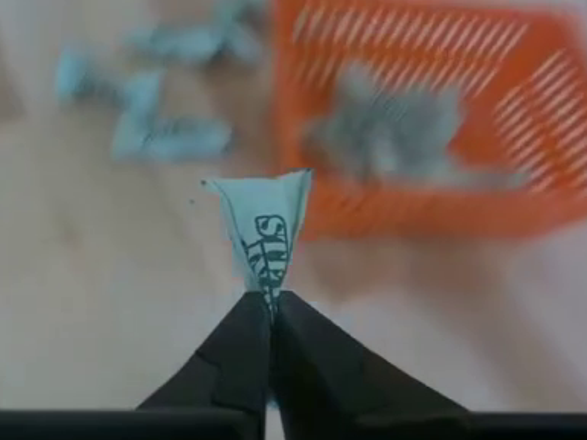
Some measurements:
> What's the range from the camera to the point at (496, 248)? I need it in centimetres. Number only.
25.8
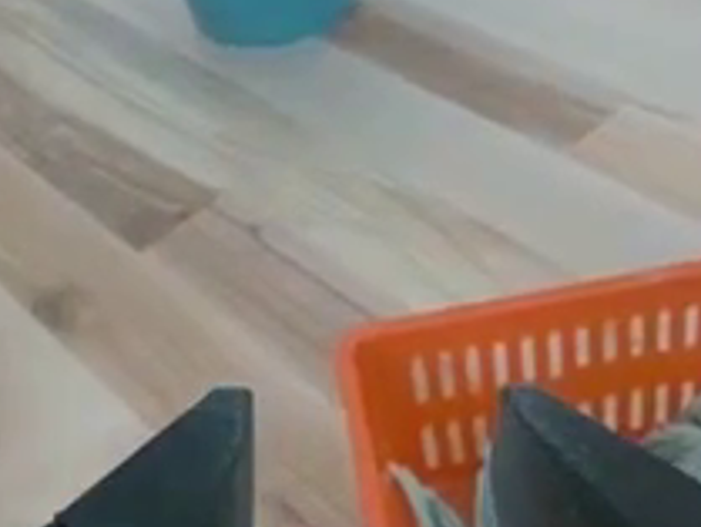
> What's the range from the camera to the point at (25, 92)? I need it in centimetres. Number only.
47.4
